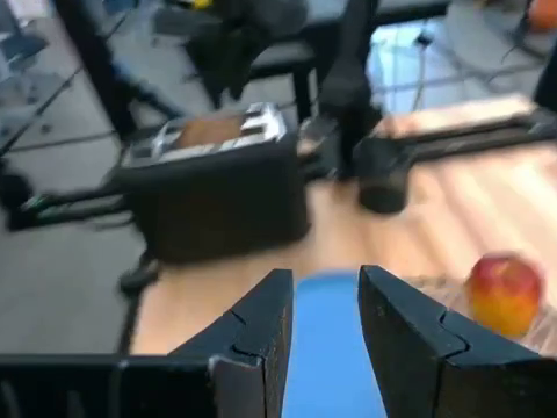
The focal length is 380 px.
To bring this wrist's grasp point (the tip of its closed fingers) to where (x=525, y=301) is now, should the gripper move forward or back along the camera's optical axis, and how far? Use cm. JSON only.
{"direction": "forward", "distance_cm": 25.7}

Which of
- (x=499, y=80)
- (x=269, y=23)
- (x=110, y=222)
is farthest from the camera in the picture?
(x=499, y=80)

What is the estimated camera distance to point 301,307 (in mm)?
459

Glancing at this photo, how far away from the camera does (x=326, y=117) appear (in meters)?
0.664

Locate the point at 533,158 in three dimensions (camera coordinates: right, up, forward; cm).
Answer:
(45.0, 8.9, 64.1)

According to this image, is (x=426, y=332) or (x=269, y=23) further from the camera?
(x=269, y=23)

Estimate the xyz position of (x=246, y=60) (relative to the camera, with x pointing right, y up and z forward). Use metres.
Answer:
(-0.036, 0.167, 0.427)

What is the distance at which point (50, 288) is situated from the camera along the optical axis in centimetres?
168.0

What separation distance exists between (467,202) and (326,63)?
621 millimetres

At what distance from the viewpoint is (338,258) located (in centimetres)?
53.1

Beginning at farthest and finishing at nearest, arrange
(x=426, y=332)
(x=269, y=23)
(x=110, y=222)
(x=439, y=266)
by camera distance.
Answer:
(x=110, y=222) → (x=439, y=266) → (x=269, y=23) → (x=426, y=332)

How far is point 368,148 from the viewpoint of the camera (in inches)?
23.72

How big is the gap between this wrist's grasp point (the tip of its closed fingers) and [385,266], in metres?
0.425

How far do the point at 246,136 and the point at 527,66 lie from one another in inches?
125.64

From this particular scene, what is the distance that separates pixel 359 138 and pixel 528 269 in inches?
13.76

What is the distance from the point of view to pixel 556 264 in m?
0.469

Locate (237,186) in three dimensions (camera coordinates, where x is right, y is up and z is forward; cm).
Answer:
(-5.2, 2.9, 47.9)

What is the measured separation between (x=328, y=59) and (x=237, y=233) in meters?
0.694

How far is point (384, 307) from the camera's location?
0.082 m

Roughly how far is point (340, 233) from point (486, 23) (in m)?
4.134

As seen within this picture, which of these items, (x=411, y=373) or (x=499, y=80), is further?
(x=499, y=80)

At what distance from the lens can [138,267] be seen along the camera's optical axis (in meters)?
0.574

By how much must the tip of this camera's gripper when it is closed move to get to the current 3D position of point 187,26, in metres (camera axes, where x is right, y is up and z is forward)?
(-0.100, 0.190, 0.246)

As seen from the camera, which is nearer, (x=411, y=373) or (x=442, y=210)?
(x=411, y=373)

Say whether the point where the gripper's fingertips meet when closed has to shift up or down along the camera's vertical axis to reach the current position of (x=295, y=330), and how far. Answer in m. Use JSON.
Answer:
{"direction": "down", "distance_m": 0.122}

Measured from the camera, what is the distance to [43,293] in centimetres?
166.7

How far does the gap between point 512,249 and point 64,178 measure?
2543 millimetres
